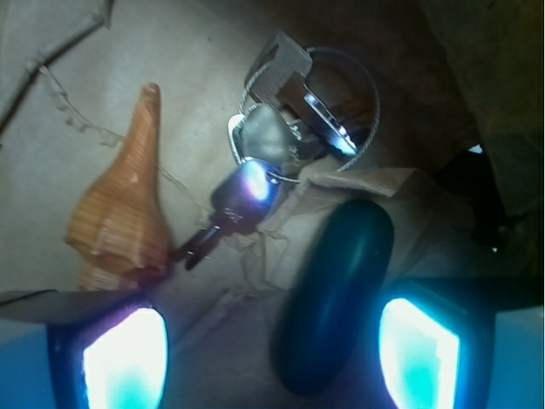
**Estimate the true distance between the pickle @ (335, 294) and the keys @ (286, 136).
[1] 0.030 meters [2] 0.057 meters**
[2] 0.057 meters

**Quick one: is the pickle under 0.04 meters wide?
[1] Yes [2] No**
[1] Yes

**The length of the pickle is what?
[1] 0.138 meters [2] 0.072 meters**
[2] 0.072 meters

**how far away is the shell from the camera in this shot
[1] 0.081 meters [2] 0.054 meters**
[1] 0.081 meters

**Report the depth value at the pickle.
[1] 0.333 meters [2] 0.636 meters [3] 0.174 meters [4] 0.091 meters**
[4] 0.091 meters

